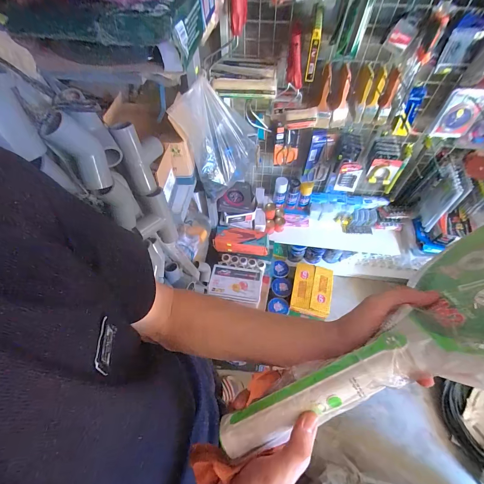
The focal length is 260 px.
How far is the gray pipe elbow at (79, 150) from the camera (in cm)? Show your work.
Edges: (50, 115), (111, 187)
Real size: about 10.6 cm
Size in pixels = sqrt((111 - 50)^2 + (187 - 115)^2) = 94 px
Depth = focal length * real size / size in pixels = 260 * 10.6 / 94 = 29.3 cm
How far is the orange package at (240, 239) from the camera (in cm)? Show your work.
Edges: (212, 239), (269, 244)
Real size: about 28.5 cm
Size in pixels = sqrt((269 - 212)^2 + (244 - 239)^2) = 57 px
Depth = focal length * real size / size in pixels = 260 * 28.5 / 57 = 130.0 cm
